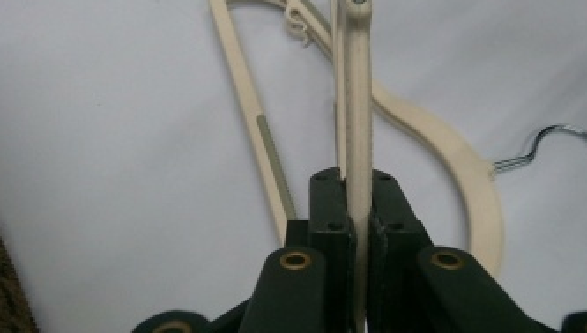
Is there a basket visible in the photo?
No, there is no basket visible in the photo.
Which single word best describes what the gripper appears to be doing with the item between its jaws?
Grasping
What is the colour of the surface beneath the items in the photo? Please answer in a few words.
A plain, whitish surface
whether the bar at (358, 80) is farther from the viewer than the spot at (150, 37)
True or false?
False
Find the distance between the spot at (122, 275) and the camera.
I'd estimate 207 millimetres.
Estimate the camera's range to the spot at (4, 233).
Looks like 223 millimetres.
